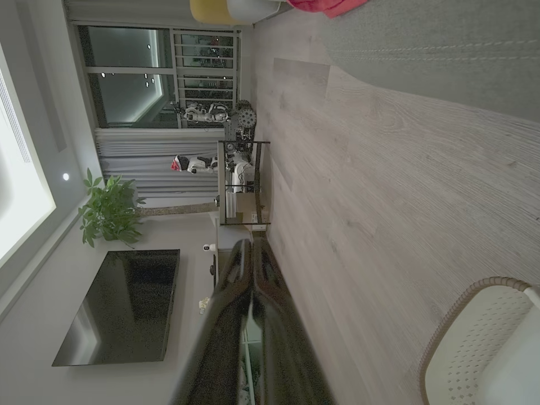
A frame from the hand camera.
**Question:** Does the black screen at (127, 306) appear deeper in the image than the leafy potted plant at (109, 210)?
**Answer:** Nope.

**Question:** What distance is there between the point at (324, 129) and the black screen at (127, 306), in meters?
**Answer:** Around 2.238m.

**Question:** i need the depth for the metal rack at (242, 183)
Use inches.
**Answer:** Around 123.4in.

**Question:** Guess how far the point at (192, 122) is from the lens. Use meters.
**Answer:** Around 4.126m.

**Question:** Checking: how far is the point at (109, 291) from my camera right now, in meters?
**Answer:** Around 2.557m.

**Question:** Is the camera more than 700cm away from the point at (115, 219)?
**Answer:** Nope.

